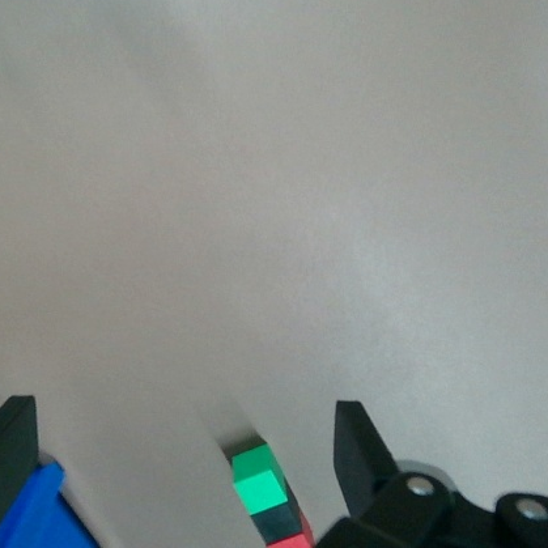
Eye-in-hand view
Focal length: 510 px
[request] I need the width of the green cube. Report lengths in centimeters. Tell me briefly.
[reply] It's about 4 cm across.
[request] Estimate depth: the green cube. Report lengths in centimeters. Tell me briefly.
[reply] Estimated at 41 cm.
